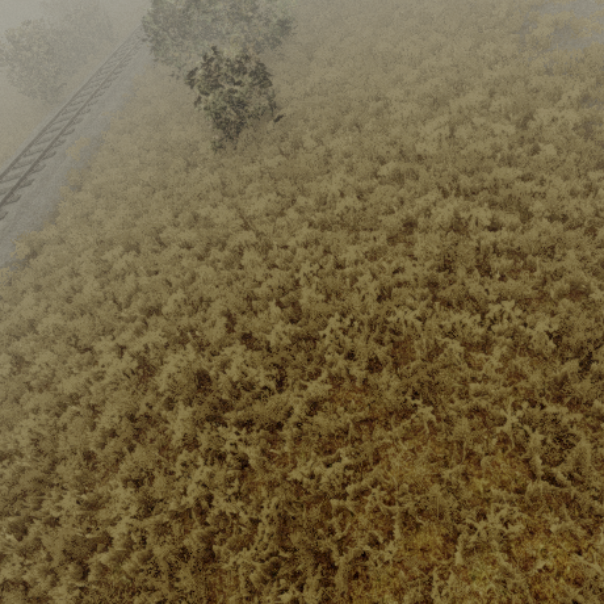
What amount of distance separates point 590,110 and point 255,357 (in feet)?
30.0

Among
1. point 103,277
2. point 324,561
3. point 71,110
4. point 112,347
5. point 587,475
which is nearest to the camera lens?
point 587,475

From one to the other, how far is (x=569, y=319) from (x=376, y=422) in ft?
11.4

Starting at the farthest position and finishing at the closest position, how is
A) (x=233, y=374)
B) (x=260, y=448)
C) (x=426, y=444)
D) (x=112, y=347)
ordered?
(x=112, y=347), (x=233, y=374), (x=260, y=448), (x=426, y=444)

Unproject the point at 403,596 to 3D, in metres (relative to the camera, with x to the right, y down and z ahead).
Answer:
(1.22, 3.45, 5.30)

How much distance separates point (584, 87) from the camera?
365 inches

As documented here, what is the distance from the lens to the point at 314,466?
20.9 ft

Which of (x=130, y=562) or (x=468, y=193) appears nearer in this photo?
(x=130, y=562)

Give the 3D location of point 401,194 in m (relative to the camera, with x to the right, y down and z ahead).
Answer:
(2.31, -2.50, 9.41)

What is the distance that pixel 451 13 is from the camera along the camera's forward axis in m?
14.5

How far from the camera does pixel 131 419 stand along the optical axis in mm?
8330

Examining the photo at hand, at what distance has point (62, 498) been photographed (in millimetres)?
7635

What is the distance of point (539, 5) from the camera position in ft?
44.0

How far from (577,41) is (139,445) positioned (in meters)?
15.3

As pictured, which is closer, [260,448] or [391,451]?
[391,451]

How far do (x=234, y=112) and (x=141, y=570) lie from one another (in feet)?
40.7

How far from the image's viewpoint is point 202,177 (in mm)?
12237

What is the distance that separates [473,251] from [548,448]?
355 centimetres

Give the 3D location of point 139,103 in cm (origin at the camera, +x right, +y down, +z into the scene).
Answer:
(-762, -947, 1938)

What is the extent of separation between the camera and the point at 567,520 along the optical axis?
501cm

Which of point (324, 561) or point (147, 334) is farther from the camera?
point (147, 334)

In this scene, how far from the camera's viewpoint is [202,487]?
6.62 m

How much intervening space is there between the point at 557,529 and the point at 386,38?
56.0ft
